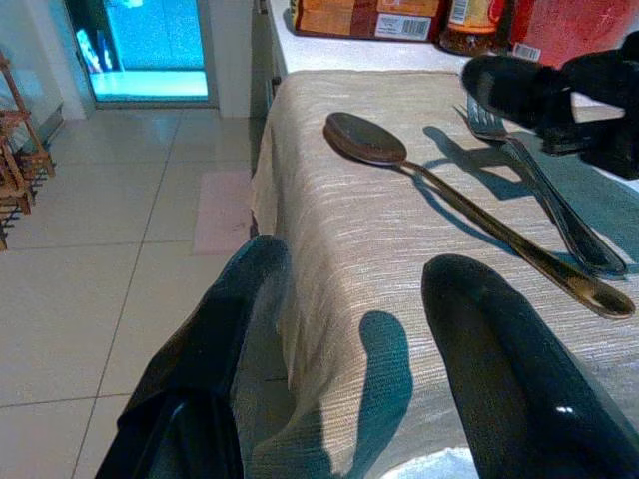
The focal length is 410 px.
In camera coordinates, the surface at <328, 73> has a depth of 37.5 centimeters.
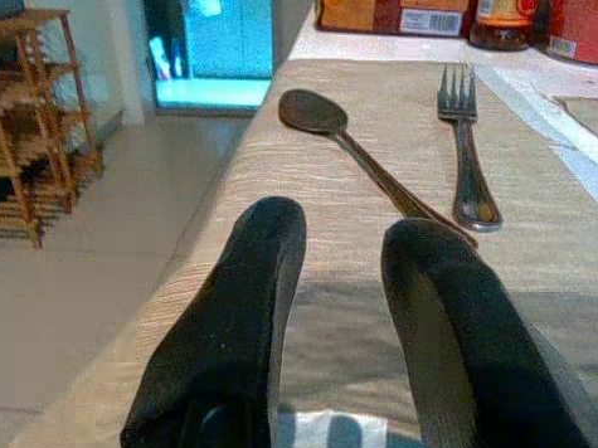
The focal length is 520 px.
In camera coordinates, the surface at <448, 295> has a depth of 7.2 centimeters.
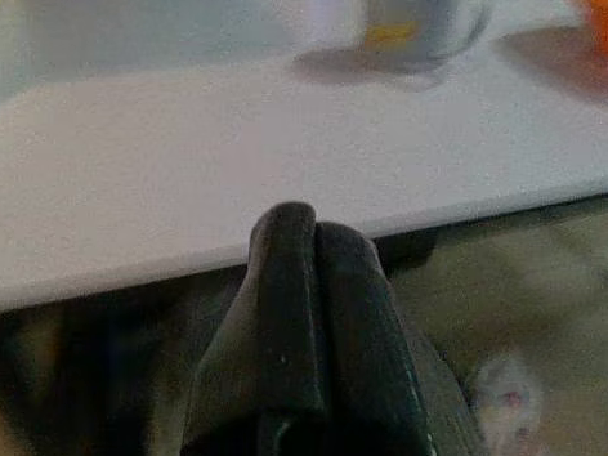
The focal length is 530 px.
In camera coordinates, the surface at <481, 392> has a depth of 103.0 centimeters.
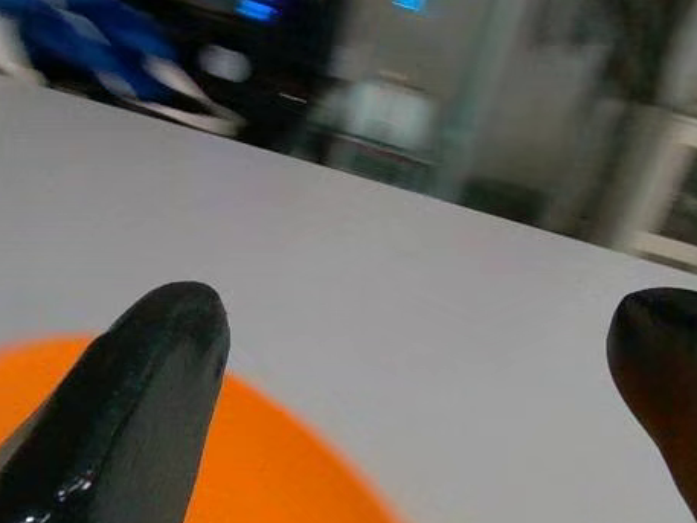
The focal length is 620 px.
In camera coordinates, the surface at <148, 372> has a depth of 7.1 centimeters.
